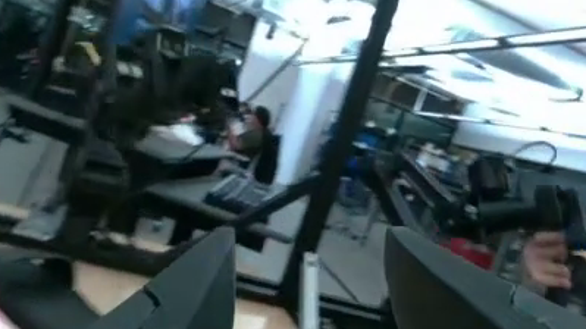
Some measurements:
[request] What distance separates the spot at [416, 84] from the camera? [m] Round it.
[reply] 4.33 meters
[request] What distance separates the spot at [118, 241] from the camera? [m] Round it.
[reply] 0.79 meters
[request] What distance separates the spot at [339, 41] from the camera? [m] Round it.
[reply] 4.13 meters
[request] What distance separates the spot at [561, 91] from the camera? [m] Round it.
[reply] 4.22 meters
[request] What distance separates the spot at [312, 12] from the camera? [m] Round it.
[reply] 4.09 meters
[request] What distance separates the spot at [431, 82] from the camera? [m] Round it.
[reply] 4.32 meters
